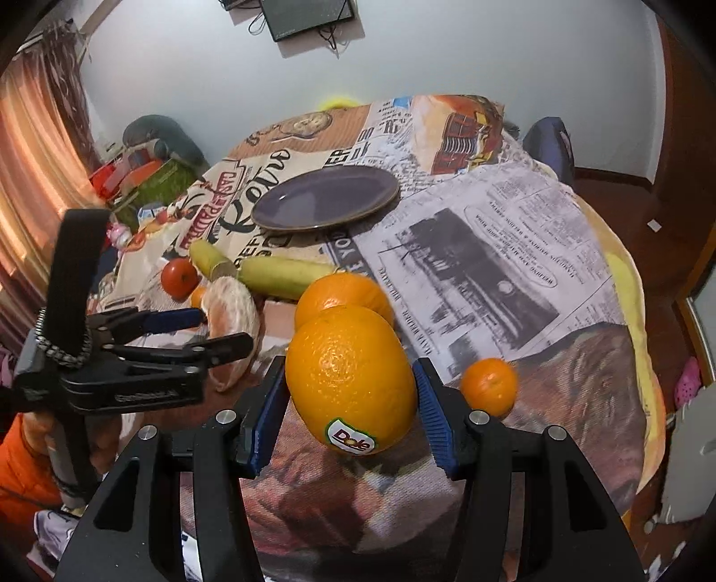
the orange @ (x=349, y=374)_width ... 4.5 cm
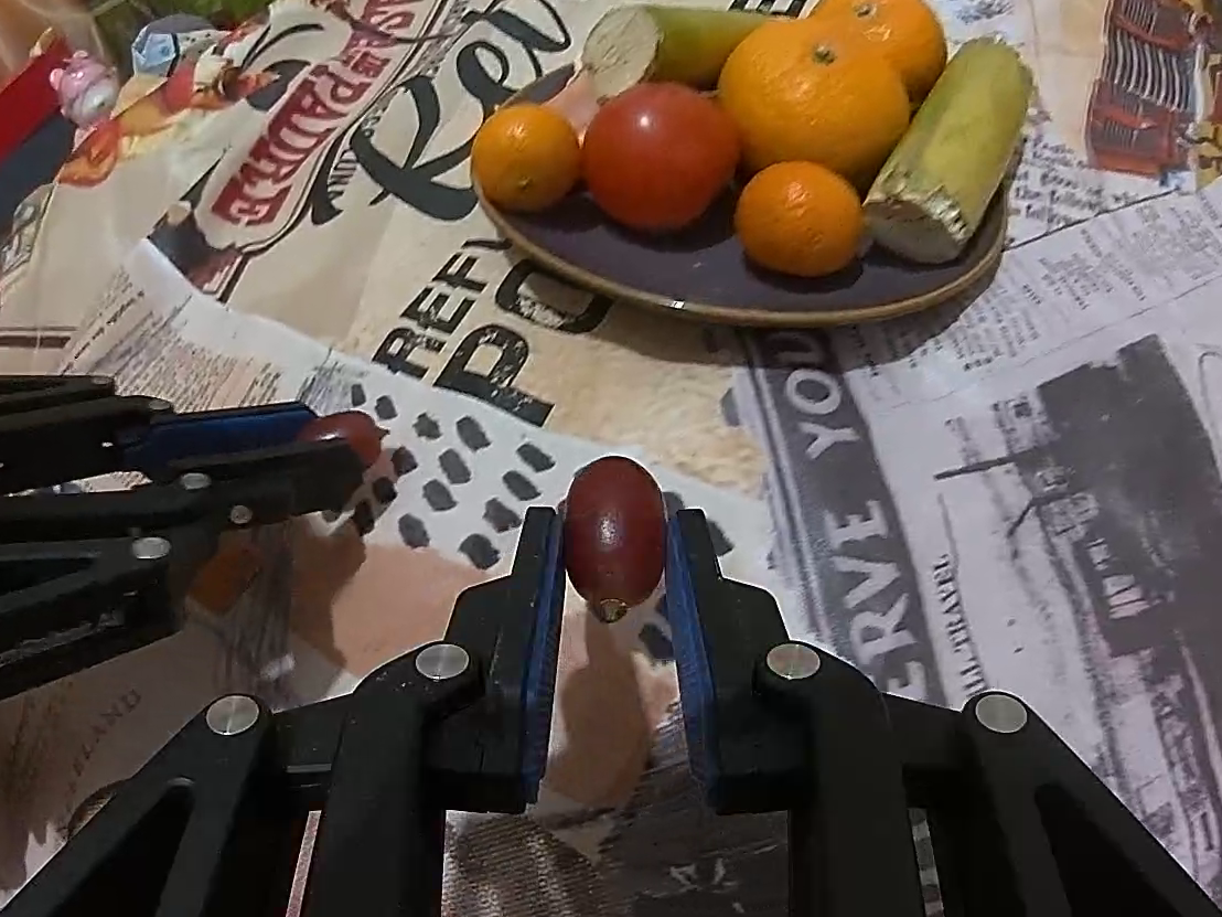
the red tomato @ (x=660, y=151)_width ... 4.5 cm
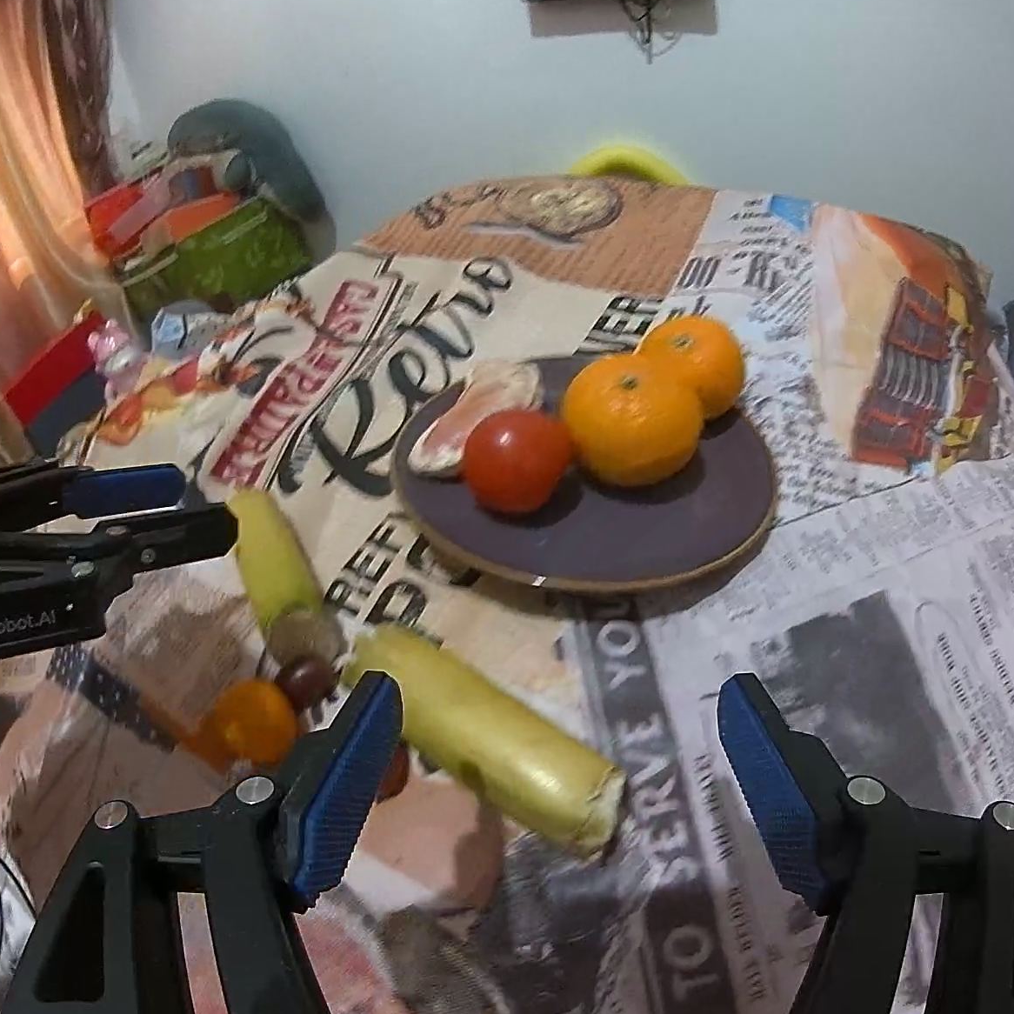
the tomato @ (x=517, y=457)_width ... 4.5 cm
